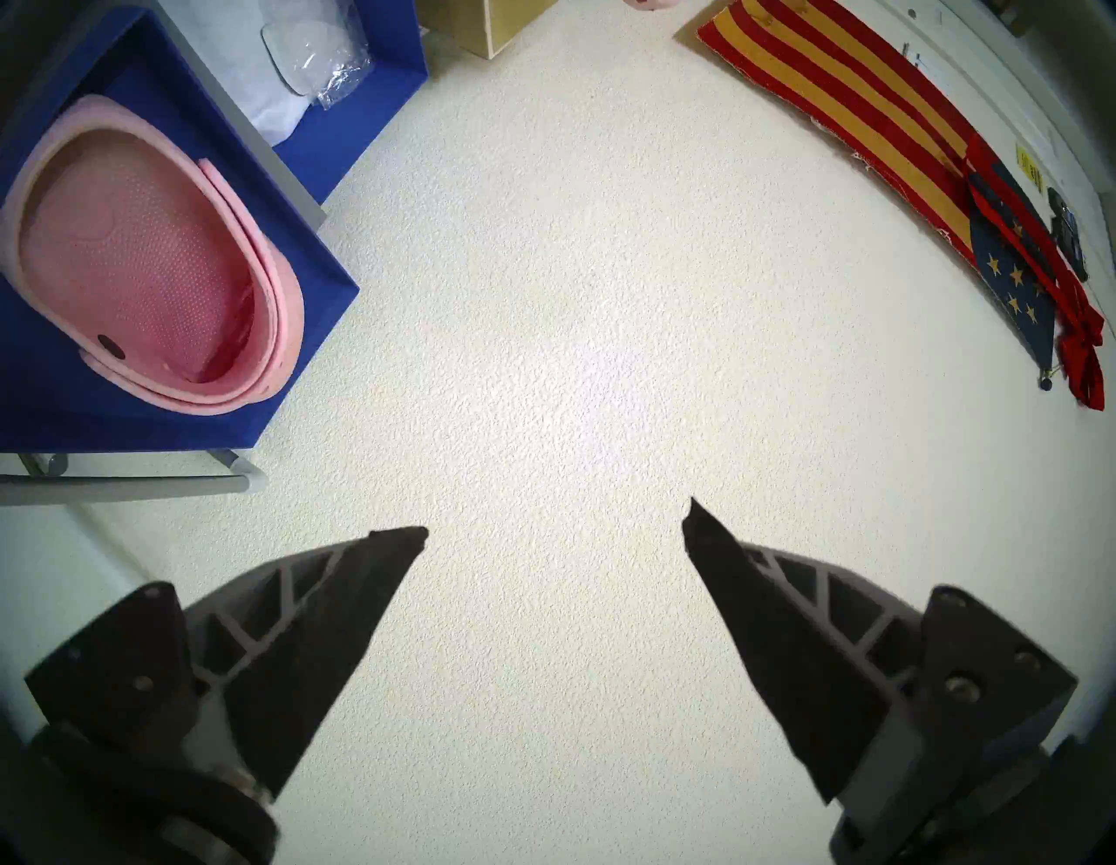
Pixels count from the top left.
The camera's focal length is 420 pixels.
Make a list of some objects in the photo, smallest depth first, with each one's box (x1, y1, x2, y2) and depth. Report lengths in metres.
clear plastic bag: [260, 0, 374, 109]; 0.292 m
cardboard box: [416, 0, 556, 59]; 0.316 m
blue storage bin: [274, 0, 428, 204]; 0.330 m

